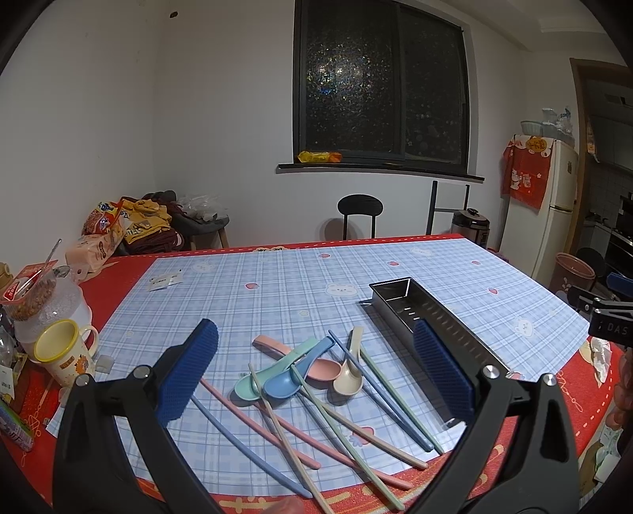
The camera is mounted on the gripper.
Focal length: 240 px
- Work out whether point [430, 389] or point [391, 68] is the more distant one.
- The more distant is point [391, 68].
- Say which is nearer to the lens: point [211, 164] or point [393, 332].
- point [393, 332]
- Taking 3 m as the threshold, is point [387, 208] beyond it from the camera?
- no
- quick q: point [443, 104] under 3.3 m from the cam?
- yes
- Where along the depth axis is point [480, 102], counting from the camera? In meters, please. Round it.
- 1.3 m or so.
